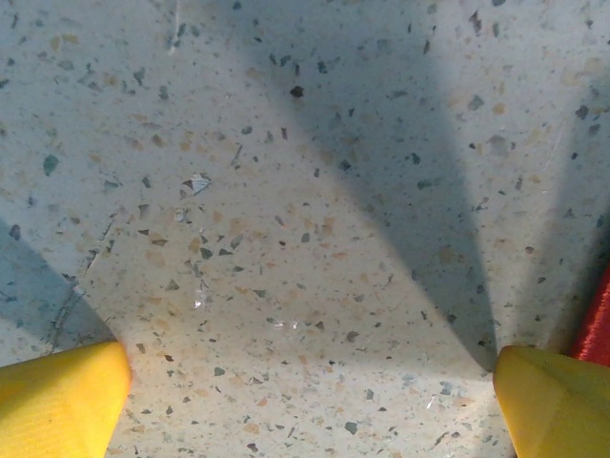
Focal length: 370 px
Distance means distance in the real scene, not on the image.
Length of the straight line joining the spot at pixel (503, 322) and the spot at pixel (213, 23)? 9 centimetres
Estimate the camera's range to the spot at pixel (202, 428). 10 centimetres
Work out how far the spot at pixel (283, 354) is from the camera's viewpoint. 9 centimetres
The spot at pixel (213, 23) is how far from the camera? 7 centimetres
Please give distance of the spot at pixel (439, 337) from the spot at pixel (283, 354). 4 centimetres
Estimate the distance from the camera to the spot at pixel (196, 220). 8 centimetres
